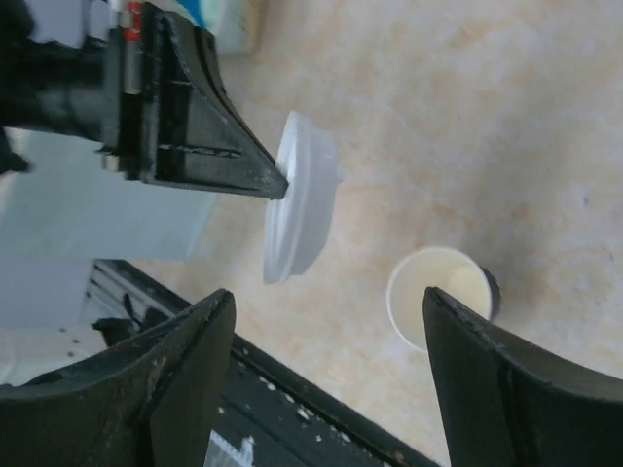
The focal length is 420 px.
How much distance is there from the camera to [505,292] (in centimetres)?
40.6

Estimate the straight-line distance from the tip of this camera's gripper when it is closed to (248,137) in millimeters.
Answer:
138

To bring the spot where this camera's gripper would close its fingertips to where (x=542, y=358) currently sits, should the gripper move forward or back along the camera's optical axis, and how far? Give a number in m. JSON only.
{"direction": "back", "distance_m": 0.066}

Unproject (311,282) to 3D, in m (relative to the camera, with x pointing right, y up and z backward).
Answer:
(0.000, -0.064, -0.551)

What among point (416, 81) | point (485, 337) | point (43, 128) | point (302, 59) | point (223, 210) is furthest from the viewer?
point (223, 210)

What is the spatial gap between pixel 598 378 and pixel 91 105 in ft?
0.91

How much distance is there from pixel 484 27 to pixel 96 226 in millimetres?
527

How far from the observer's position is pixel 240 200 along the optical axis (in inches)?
25.29

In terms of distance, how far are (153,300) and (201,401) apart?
68.3cm

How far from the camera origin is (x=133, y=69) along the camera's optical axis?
0.778ft

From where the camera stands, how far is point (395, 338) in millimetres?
472

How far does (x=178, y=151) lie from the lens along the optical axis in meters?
0.26

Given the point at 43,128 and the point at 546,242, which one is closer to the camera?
the point at 43,128

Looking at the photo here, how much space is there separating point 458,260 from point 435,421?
0.20 m

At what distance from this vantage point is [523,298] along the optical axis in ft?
1.30

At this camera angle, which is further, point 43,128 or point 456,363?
point 43,128

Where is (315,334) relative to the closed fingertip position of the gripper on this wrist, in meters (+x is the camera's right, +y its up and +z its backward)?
(0.000, -0.108, -0.391)

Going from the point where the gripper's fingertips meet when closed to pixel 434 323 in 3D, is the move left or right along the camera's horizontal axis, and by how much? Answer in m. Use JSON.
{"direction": "right", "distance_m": 0.032}

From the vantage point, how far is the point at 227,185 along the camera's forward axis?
0.851 feet

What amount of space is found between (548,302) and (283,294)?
326mm

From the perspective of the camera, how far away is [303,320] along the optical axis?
553mm

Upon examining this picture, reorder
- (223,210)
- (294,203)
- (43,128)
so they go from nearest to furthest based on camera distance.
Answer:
1. (294,203)
2. (43,128)
3. (223,210)

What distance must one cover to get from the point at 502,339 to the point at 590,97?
0.39 m

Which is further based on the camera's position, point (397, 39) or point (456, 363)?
point (397, 39)

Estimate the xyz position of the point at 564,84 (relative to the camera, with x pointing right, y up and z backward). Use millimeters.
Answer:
(245, 145, -390)

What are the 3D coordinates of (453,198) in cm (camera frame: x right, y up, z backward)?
(15.4, 3.7, -44.7)

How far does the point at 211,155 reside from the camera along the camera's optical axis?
0.26 meters
